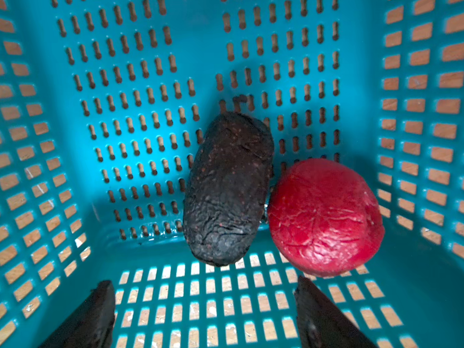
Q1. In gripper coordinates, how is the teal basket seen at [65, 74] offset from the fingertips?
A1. Move the gripper 89 mm to the left, 68 mm up and 93 mm forward.

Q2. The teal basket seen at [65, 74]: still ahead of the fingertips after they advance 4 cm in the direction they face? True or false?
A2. true

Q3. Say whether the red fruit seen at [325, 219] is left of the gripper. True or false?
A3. false

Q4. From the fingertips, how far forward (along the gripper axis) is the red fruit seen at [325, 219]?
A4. Close to 25 mm.

